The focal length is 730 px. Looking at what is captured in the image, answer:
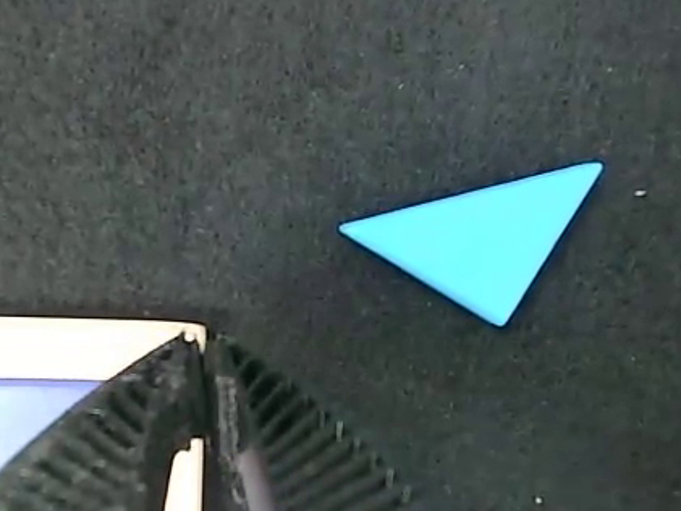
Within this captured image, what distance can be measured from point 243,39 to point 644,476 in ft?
0.378

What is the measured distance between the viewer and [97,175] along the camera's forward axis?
0.136 meters

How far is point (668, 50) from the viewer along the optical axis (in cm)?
14.3

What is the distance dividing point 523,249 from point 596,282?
0.059 ft

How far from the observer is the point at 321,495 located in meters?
0.095

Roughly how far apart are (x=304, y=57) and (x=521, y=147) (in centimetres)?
4.4

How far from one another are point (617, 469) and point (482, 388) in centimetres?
3.1

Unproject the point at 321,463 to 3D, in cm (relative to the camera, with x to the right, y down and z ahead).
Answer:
(-0.3, 2.9, 10.1)

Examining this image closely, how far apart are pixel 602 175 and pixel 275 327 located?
0.068m

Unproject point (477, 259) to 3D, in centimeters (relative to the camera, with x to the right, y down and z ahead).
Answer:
(2.5, 0.1, 14.0)

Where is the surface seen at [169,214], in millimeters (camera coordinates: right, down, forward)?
(-33, -8, 138)

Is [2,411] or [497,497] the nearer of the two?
[2,411]

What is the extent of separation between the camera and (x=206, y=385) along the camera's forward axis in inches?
4.94

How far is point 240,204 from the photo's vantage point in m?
0.139

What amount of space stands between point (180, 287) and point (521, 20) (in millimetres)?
81

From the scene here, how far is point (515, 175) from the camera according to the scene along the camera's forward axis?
0.143m

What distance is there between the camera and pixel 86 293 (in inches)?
5.44

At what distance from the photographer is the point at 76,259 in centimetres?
13.7

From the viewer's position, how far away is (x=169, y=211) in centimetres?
13.8
